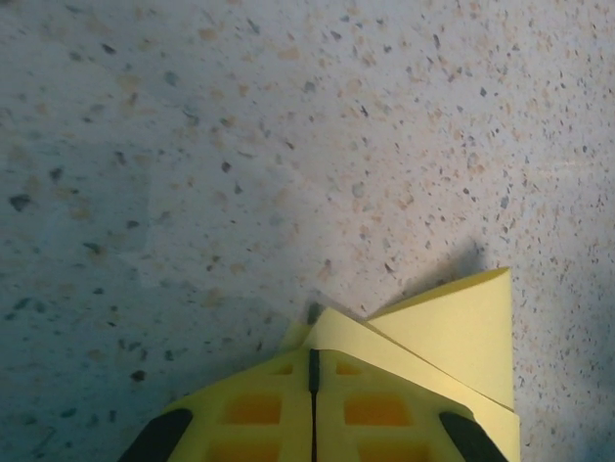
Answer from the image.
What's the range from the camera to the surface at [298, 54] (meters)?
Around 0.088 m.
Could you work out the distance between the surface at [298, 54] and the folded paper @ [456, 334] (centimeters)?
Roughly 9.4 cm in a straight line.
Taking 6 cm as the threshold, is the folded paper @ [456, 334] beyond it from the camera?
yep
